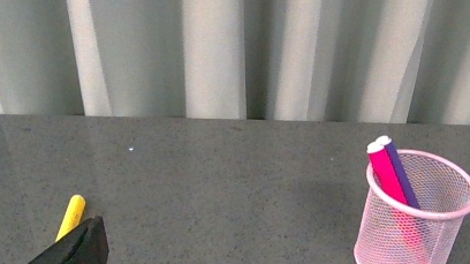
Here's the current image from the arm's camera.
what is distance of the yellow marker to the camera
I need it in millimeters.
459 mm.
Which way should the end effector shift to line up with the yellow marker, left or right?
Left.
